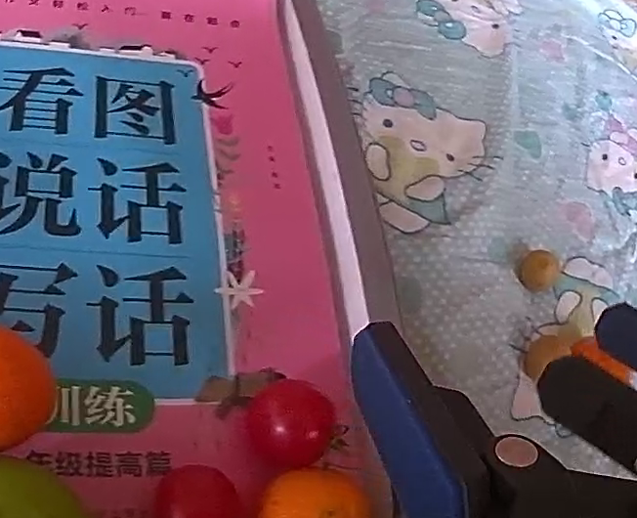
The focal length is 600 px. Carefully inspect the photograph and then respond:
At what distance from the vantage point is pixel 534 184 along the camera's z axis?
375 mm

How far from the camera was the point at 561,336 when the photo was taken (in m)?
0.330

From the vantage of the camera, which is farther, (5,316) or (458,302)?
(458,302)

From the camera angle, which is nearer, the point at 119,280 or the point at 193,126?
the point at 119,280

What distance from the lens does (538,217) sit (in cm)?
36.3

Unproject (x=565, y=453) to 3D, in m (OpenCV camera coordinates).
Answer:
(0.135, 0.104, 0.292)

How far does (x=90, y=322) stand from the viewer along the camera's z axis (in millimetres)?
210

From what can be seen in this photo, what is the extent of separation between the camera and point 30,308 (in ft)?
0.660

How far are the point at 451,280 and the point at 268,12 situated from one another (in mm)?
177

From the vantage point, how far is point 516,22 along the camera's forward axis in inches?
18.40

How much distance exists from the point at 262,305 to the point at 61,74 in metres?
0.139

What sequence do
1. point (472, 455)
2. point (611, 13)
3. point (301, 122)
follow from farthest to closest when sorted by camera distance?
point (611, 13) → point (301, 122) → point (472, 455)

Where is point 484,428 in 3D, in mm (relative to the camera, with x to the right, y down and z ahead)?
(28, 27, 93)

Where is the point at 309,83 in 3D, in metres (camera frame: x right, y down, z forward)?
(-0.003, -0.087, 0.294)

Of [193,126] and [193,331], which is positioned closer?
[193,331]

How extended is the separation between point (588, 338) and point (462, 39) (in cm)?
23.2

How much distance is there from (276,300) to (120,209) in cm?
7.4

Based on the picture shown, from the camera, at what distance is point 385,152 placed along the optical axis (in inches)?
12.83

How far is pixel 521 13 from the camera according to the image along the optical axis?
18.90 inches

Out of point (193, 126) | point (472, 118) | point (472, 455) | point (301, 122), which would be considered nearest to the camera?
point (472, 455)

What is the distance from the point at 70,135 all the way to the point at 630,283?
1.182 feet

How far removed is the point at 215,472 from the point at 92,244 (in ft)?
0.325

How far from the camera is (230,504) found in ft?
0.609
